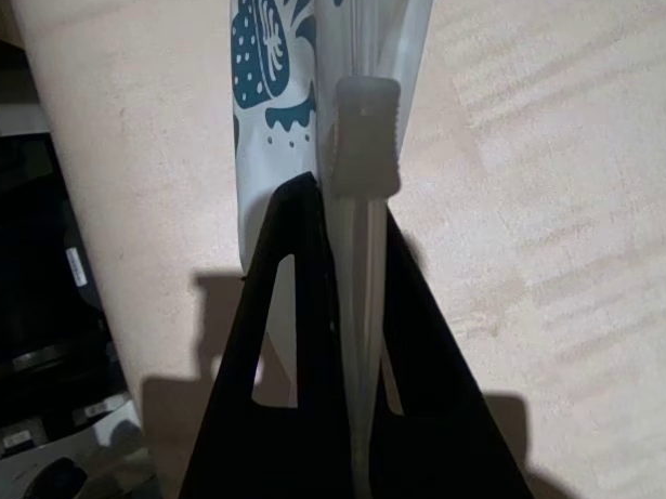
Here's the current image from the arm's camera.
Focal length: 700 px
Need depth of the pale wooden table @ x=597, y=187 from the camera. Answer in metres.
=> 0.22
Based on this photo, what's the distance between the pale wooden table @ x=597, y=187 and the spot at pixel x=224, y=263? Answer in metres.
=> 0.12
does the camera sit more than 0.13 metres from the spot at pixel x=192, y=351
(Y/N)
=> Y.
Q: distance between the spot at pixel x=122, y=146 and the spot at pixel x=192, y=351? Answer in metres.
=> 0.07
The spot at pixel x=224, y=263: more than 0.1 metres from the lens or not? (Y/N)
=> Y.
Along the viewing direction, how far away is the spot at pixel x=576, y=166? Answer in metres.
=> 0.22
